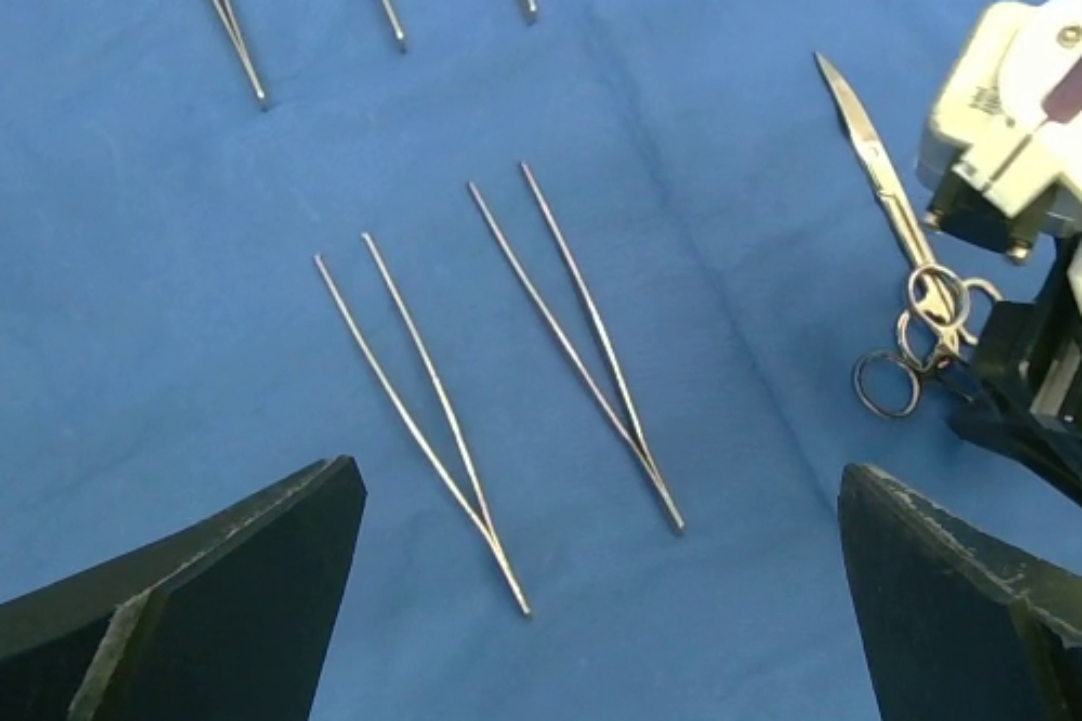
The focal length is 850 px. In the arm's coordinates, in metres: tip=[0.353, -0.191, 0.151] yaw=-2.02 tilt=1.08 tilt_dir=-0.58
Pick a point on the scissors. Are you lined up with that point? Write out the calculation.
Scissors: pixel (940, 293)
Going straight down, the gripper lands at: (515, 505)
Error right in the image: about 0.164 m
Error up in the image: about 0.084 m
Image right, in the arm's axes = (cos(yaw), sin(yaw)) = (cos(-2.02), sin(-2.02)) = (-0.434, -0.901)
Image up, in the arm's axes = (-sin(yaw), cos(yaw)) = (0.901, -0.434)
Move = error right * image right + error up * image up = 0.164 * (-0.434, -0.901) + 0.084 * (0.901, -0.434) = (0.005, -0.184) m
New position = tip + move = (0.353, -0.191) + (0.005, -0.184) = (0.358, -0.375) m
Distance to move = sqrt(0.005^2 + (-0.184)^2) = 0.184 m
Lined up (within 0.02 m)? 0.184 >= 0.02, so no
